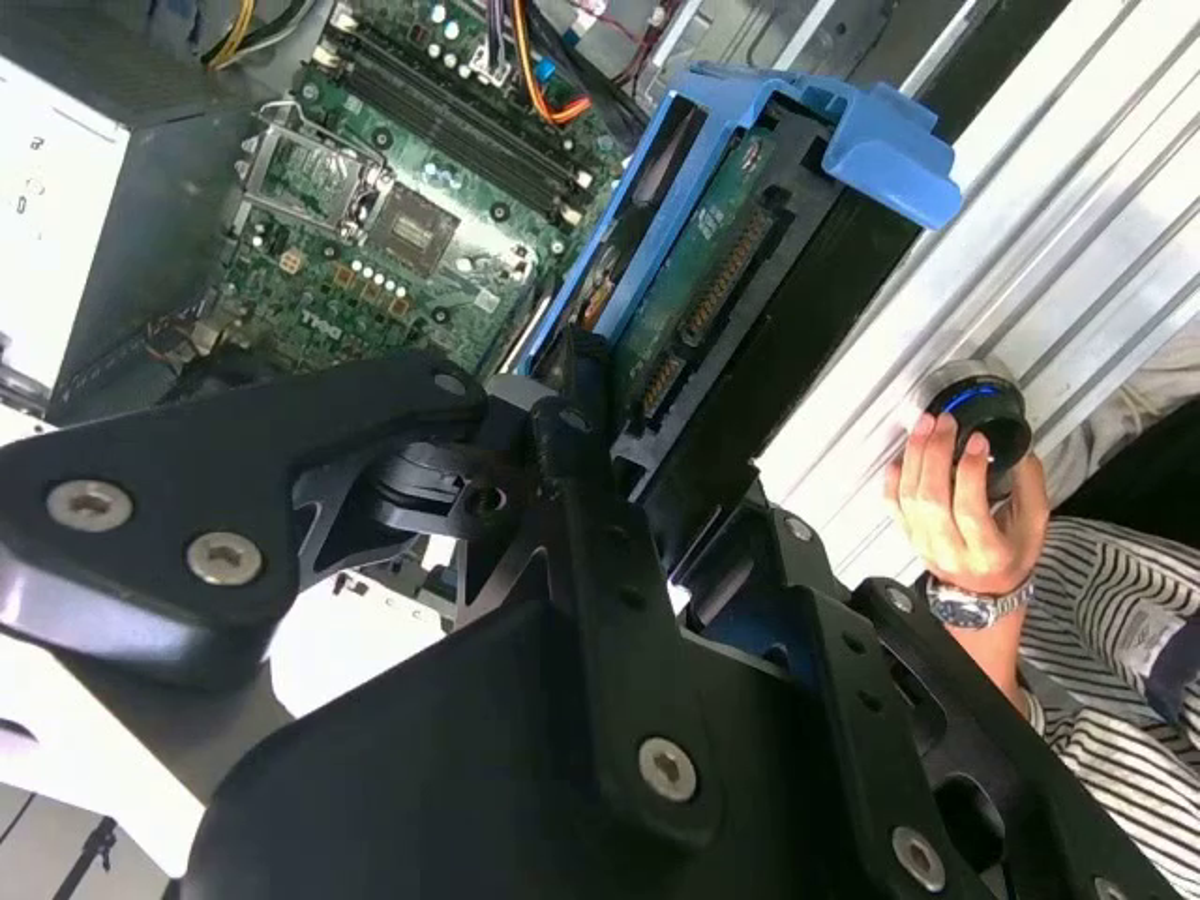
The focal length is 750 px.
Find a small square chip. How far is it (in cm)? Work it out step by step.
Location: (415, 229)
Endpoints: (384, 212), (444, 250)
Apparent span = sqrt((444 - 384)^2 + (250 - 212)^2) = 71 px
Actual span: about 4.0 cm
Distance = focal length * actual span / apparent span = 750 * 4.0 / 71 = 42.3 cm
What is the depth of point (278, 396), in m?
0.090
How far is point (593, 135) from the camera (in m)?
0.407
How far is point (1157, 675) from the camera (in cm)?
61.5
